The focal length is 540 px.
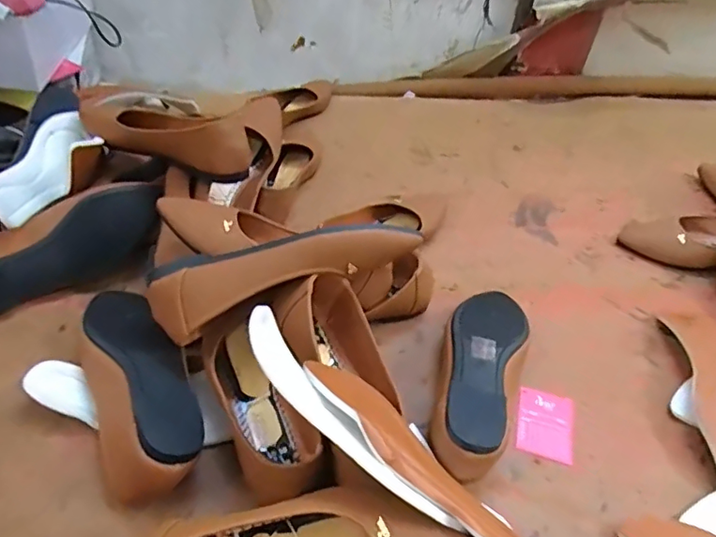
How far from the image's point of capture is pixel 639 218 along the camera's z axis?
2.628ft

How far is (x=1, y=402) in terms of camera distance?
1.624 feet

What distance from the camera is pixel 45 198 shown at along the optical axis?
63.0 centimetres

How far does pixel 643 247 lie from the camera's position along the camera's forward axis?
74.9 centimetres

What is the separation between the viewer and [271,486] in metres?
0.418

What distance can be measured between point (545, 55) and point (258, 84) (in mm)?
552

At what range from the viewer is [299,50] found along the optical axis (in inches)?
39.23

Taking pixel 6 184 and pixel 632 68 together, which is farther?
pixel 632 68

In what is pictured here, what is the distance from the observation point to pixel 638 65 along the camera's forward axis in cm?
109.8

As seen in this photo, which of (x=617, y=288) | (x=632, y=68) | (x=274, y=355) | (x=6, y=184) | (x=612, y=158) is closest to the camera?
(x=274, y=355)

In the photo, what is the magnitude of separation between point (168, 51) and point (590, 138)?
76.9 centimetres

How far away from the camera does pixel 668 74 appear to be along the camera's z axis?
3.591ft

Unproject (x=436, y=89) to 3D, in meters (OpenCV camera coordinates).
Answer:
(0.156, -0.354, 1.073)

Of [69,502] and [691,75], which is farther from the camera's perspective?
[691,75]

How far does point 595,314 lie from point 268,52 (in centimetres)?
71.0

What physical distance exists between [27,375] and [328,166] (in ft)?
1.689

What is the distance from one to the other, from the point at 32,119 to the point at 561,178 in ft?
2.494

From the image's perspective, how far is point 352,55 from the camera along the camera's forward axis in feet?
3.325

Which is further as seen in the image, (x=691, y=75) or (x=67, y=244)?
(x=691, y=75)

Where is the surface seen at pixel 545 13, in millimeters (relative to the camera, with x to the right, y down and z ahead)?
(321, -436, 928)

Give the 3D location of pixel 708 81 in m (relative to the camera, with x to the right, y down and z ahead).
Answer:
(0.728, -0.388, 1.125)

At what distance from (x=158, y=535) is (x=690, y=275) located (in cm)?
69.2

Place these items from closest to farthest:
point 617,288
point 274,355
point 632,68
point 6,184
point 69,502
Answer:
point 274,355 → point 69,502 → point 6,184 → point 617,288 → point 632,68
